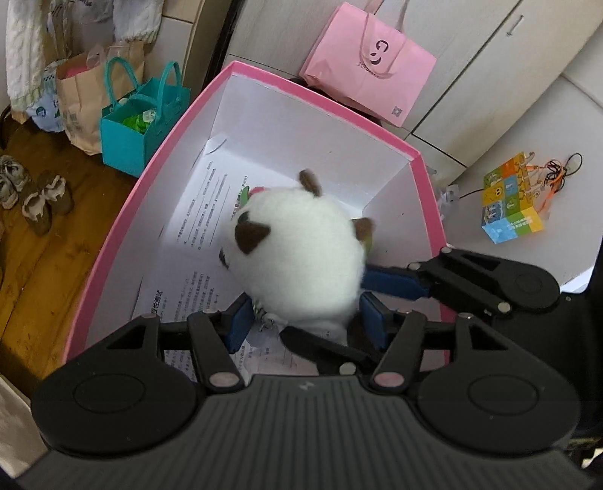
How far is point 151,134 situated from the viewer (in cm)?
65.1

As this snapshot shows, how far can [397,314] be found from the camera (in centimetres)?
10.7

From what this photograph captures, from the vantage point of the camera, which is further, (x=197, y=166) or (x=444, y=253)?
(x=197, y=166)

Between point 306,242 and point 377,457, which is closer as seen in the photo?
point 377,457

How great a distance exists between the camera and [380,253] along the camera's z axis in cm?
27.0

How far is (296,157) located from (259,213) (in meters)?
0.171

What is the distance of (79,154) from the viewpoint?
0.848m

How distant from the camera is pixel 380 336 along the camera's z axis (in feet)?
0.357

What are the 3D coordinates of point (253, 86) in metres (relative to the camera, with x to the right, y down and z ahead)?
(-0.045, -0.128, 0.221)

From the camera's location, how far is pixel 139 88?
2.294 ft

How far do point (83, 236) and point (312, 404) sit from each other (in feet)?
3.342

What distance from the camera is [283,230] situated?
0.410ft

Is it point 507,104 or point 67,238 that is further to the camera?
point 507,104

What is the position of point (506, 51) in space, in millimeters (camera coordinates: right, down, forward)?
(663, -598, 594)

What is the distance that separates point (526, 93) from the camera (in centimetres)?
69.5

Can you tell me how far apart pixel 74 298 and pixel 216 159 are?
2.526ft

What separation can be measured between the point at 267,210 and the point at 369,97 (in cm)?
69.2

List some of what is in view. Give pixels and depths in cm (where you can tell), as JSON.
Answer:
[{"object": "teal bag", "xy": [139, 124]}, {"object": "pink box", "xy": [317, 101], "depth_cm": 23.1}, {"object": "pink tote", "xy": [369, 64], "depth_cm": 63.8}]
